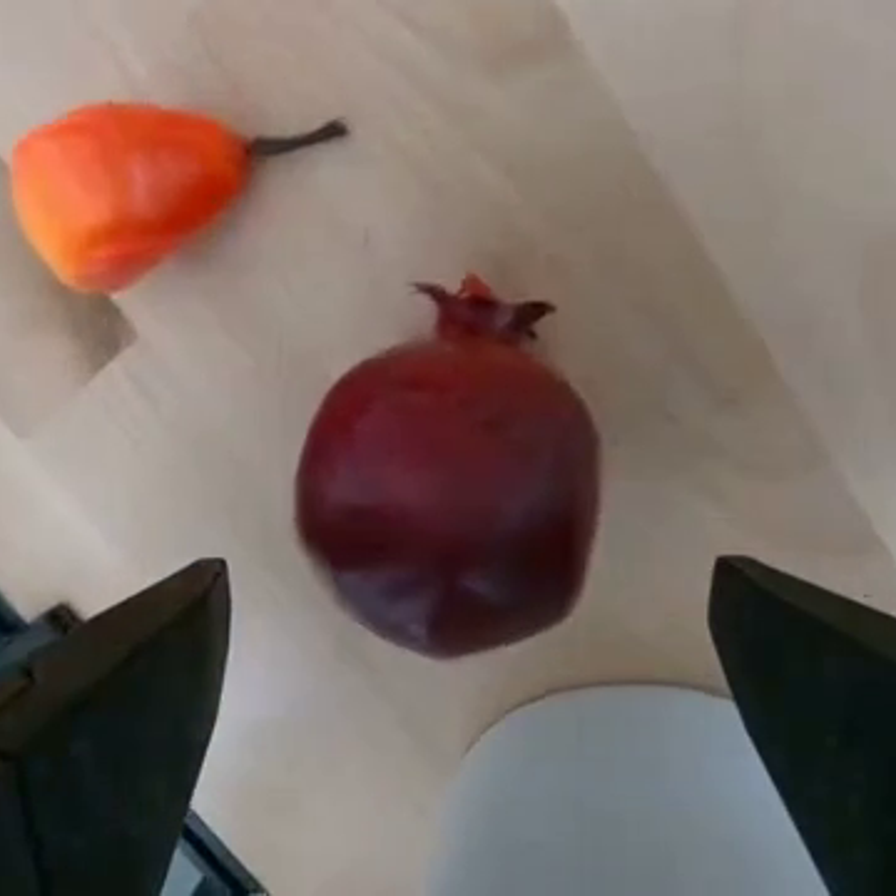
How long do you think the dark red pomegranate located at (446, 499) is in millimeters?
56 mm
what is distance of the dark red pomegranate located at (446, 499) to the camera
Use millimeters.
98 mm
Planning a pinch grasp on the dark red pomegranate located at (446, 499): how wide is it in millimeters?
39 mm
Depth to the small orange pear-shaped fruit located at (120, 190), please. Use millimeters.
114 mm
